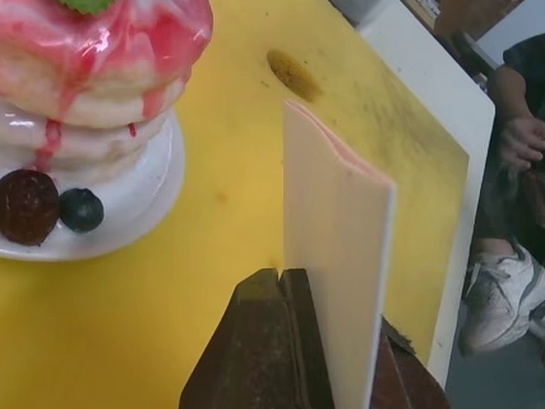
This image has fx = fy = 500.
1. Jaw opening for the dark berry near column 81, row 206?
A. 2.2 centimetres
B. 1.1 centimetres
B
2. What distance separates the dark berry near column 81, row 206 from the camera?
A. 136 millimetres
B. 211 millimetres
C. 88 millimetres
A
